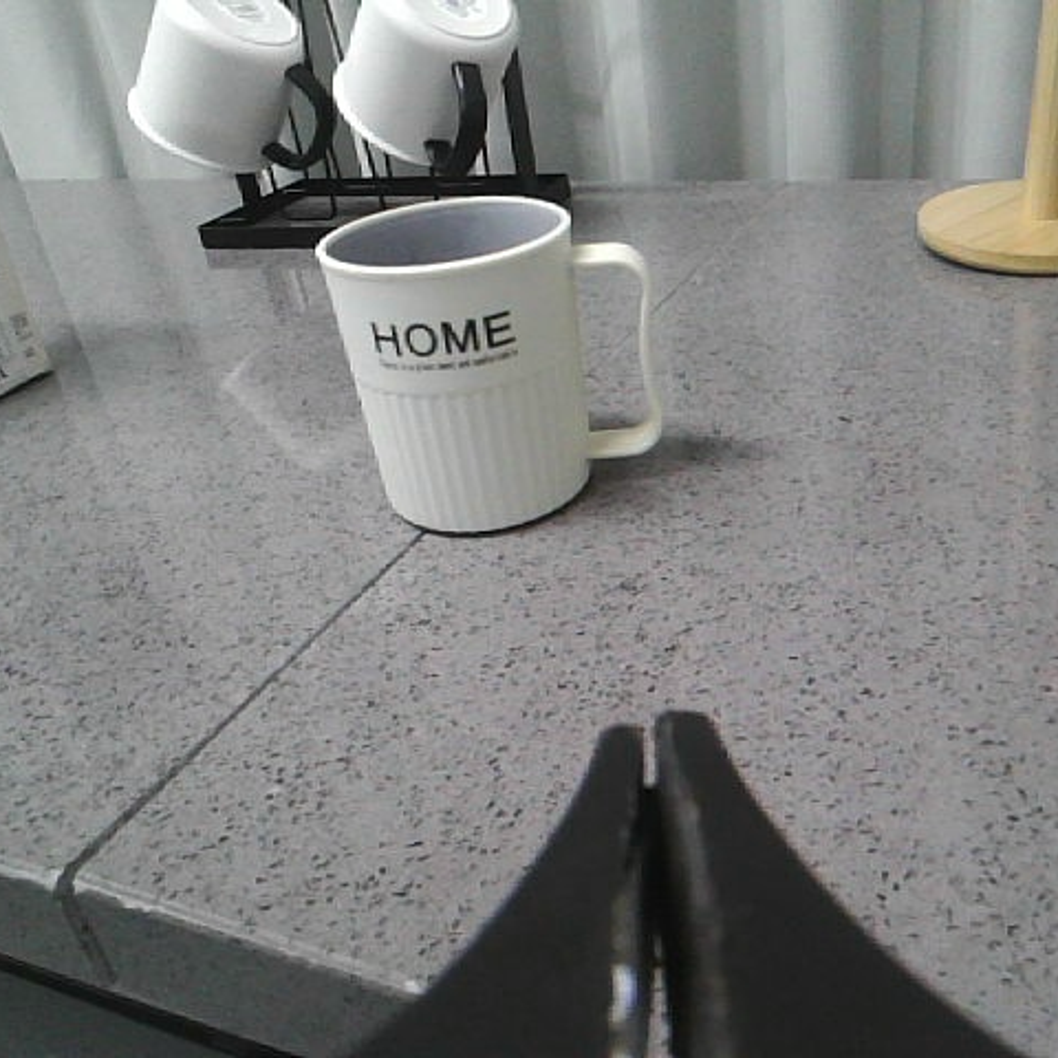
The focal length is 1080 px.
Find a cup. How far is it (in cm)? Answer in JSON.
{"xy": [455, 287], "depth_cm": 32.4}
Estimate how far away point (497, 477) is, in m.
0.362
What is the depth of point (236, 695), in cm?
31.0
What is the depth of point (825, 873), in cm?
23.7
